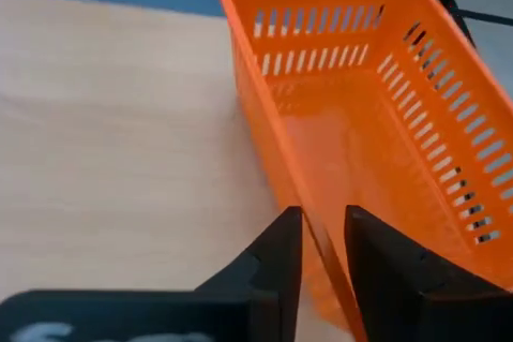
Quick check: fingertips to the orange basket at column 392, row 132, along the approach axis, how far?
About 10.1 cm.
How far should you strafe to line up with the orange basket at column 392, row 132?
Roughly 5.0 cm to the right for the orange basket at column 392, row 132.
